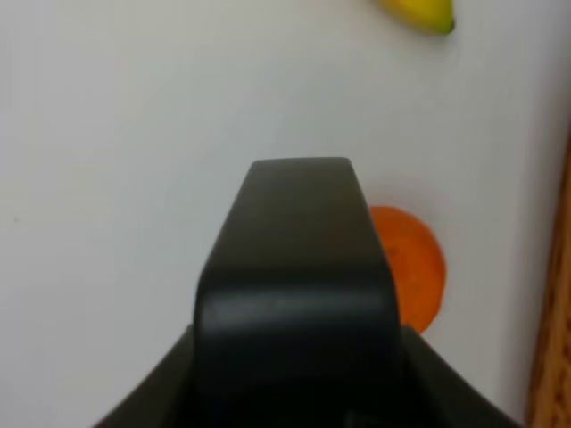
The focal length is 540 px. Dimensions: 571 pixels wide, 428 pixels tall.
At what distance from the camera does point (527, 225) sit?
328 mm

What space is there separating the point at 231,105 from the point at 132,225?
0.086 metres

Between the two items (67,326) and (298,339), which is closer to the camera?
(298,339)

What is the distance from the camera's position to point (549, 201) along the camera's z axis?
32.5 centimetres

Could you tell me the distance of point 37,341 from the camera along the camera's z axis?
1.005ft

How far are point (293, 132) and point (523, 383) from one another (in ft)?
0.701

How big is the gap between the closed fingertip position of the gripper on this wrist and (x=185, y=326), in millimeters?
209

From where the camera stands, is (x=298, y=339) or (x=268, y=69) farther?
(x=268, y=69)

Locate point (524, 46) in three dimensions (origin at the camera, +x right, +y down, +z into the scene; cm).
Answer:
(13.2, -9.5, 30.2)

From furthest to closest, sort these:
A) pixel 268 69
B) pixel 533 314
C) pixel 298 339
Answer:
pixel 533 314 → pixel 268 69 → pixel 298 339

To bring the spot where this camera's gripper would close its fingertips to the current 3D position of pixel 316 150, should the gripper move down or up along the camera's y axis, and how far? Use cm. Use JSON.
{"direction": "up", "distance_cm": 6.9}

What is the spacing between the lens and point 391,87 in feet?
0.976

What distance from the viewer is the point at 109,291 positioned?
305 millimetres

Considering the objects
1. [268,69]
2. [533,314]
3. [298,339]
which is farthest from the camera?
[533,314]

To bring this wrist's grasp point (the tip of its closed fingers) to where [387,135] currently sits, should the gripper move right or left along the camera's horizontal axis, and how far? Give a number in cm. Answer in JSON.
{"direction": "right", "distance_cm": 5.3}

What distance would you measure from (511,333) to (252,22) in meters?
0.246

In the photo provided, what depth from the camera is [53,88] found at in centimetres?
27.8

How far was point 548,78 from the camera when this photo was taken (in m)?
0.307

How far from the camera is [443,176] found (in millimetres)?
313

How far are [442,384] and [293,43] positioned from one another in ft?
0.744

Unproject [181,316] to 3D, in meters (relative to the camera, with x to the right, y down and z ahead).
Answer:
(-0.061, 0.057, 0.314)

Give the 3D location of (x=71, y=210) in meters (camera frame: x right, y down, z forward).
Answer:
(-0.116, -0.004, 0.294)

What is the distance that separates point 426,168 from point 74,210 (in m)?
0.198

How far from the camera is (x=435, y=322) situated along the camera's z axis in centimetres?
33.6

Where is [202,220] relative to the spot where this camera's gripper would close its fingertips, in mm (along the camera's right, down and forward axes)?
(-52, -29, 183)

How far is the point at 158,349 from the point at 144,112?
20.6 centimetres
